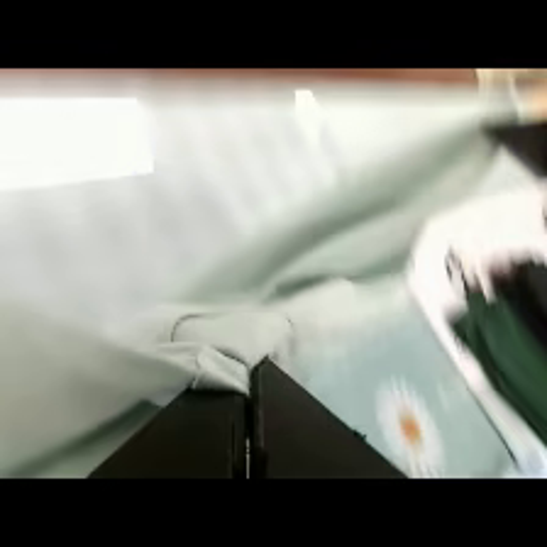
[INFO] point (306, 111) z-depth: 993 mm
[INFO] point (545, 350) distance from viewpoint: 1083 mm
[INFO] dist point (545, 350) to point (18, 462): 947 mm
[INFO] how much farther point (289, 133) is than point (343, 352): 123 mm
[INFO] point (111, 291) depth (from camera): 619 mm
